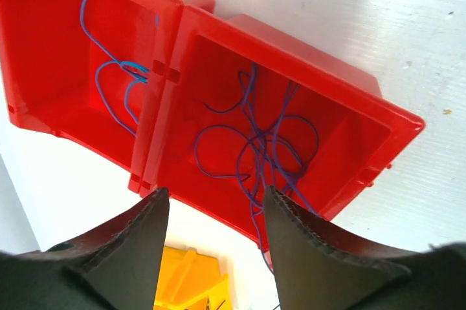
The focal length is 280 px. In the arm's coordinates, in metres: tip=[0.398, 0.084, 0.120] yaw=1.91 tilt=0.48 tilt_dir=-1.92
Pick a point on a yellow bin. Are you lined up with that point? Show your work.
Yellow bin: pixel (192, 287)
Spot straight below the gripper: (263, 116)
Offset right in the image ≈ -0.054 m
Offset up in the image ≈ -0.201 m
Image right, in the arm's axes = (cos(yaw), sin(yaw)) = (cos(1.91), sin(1.91)) = (-0.333, 0.943)
Image up, in the arm's axes = (-sin(yaw), cos(yaw)) = (-0.943, -0.333)
Move = offset right * image right + offset up * image up = -0.054 * (-0.333, 0.943) + (-0.201) * (-0.943, -0.333) = (0.208, 0.016) m
Target = tip + move = (0.398, 0.084) + (0.208, 0.016) = (0.606, 0.100) m
Distance to move = sqrt(0.208^2 + 0.016^2) = 0.209 m
Lined up (within 0.02 m)? 0.209 >= 0.02, so no
